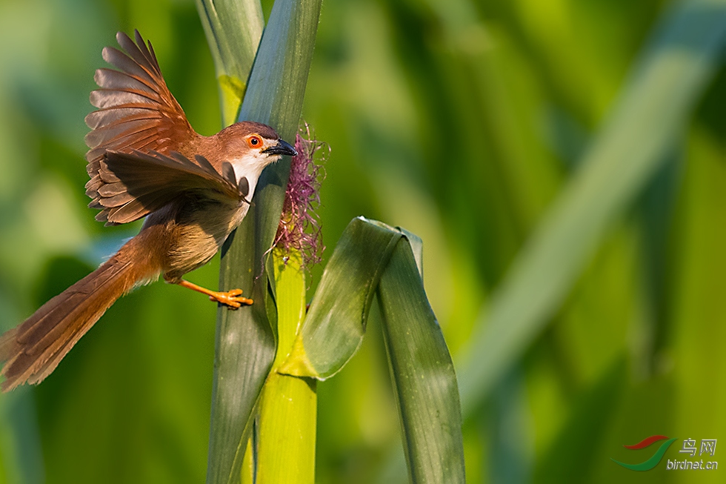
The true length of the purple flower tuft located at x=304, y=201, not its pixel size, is 6.5 cm.
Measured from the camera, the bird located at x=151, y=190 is 53.4 cm away.
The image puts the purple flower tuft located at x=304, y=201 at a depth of 56.1 cm.
